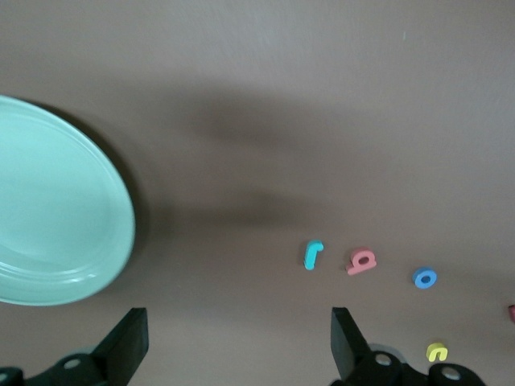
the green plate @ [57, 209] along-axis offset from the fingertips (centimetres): 13
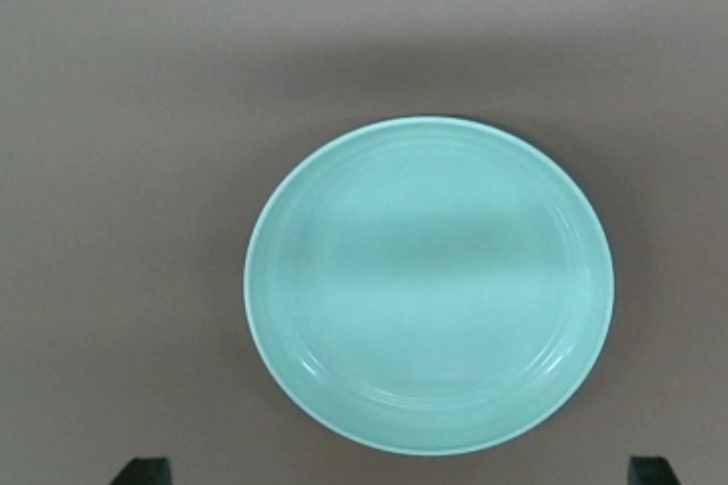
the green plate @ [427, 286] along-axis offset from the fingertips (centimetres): 27
